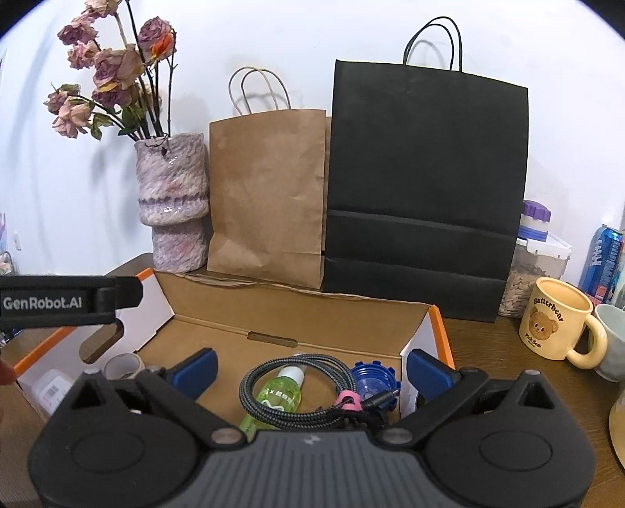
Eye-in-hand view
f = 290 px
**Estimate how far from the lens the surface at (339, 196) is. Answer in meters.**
0.346

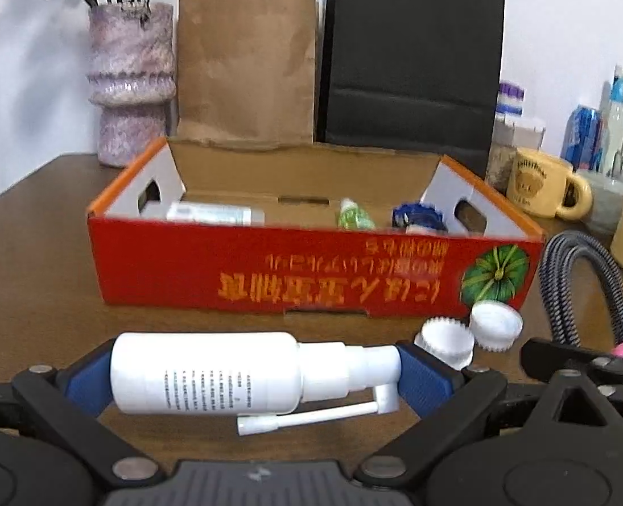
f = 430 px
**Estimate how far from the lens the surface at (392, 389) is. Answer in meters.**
0.136

